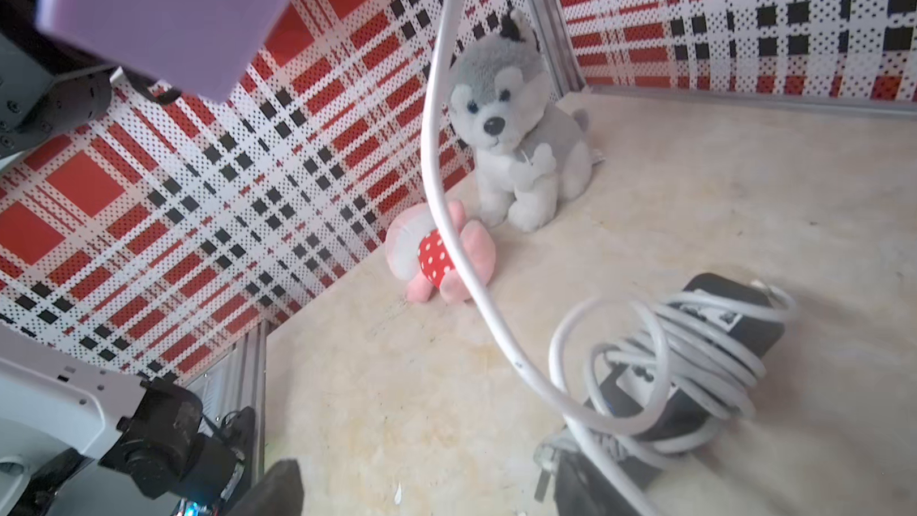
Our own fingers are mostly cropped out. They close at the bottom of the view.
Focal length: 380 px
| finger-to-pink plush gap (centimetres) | 40.8 |
